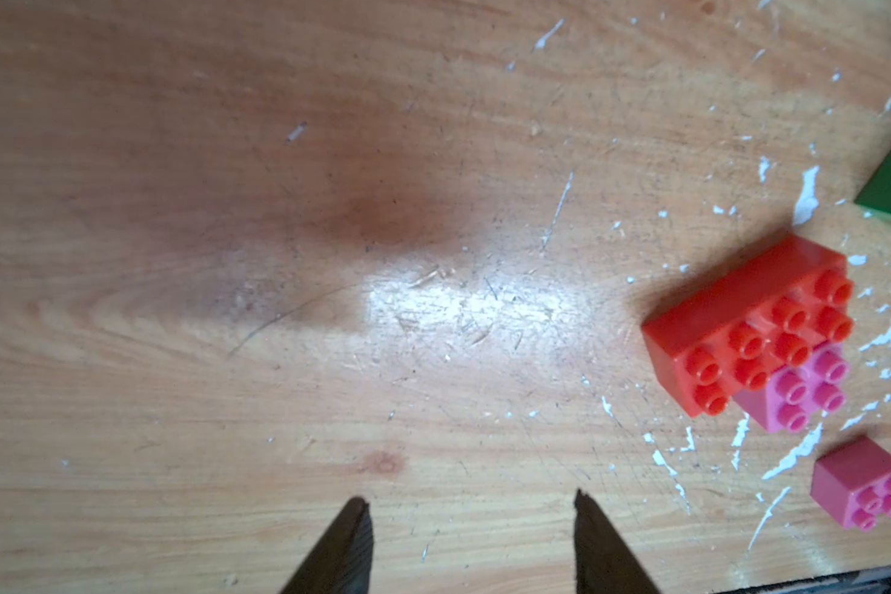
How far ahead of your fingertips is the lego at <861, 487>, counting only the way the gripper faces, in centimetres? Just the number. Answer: 7.4
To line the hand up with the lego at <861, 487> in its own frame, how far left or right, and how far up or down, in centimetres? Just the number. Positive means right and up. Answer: +19.5, -8.6
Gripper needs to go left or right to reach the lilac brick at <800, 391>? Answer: right
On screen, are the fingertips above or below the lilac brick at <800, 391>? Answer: below
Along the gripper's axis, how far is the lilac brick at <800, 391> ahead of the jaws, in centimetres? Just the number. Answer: 5.5
